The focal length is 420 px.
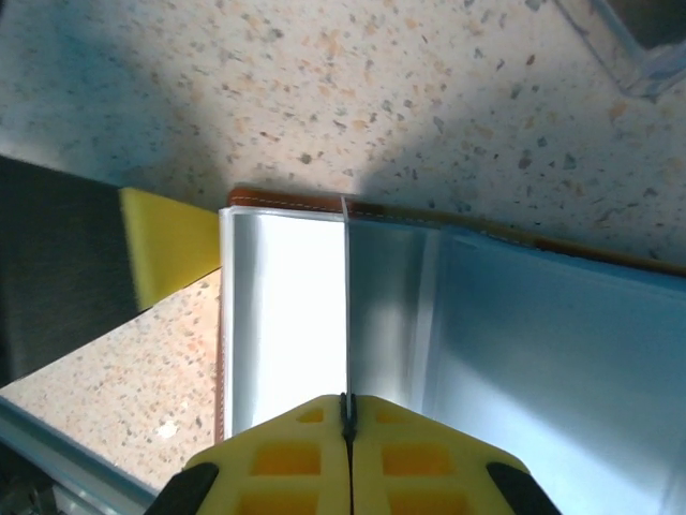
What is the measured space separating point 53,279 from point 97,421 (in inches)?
6.88

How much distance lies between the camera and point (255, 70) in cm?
12.9

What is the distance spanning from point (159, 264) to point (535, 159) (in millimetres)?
105

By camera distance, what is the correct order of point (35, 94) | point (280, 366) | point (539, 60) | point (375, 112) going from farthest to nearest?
point (35, 94)
point (280, 366)
point (375, 112)
point (539, 60)

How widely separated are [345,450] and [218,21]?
0.130 metres

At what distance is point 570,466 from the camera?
4.14 inches

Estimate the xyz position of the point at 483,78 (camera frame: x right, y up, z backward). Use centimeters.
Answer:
(3.4, 4.4, -10.1)

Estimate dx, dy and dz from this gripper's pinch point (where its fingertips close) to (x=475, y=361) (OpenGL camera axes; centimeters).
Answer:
(3.4, 0.8, -1.9)

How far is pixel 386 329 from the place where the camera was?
121 millimetres

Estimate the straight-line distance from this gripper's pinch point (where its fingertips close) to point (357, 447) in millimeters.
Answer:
27

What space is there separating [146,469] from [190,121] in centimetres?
19.4

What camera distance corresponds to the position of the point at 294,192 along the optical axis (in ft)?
0.444

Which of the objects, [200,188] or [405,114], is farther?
[200,188]

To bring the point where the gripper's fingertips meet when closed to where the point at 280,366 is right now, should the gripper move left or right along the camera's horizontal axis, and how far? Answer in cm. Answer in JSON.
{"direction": "left", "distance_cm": 2.3}

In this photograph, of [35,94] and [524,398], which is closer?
[524,398]

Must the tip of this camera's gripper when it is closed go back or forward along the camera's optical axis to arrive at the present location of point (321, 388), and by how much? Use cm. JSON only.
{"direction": "forward", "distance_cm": 4.3}

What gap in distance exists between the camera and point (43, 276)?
0.109m

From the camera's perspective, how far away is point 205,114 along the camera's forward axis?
0.143 m

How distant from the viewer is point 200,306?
0.564ft

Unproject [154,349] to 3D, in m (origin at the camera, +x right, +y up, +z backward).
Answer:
(-0.089, -0.041, -0.196)

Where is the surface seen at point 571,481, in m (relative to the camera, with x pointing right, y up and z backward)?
(0.058, -0.056, -0.106)

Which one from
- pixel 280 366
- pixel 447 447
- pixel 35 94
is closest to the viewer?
pixel 447 447

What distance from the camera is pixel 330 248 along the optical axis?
12.4 centimetres

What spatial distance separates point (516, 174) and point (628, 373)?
0.053 meters

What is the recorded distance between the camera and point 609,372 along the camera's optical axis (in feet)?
0.314

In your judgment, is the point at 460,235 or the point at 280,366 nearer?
the point at 460,235

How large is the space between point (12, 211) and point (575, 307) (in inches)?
5.53
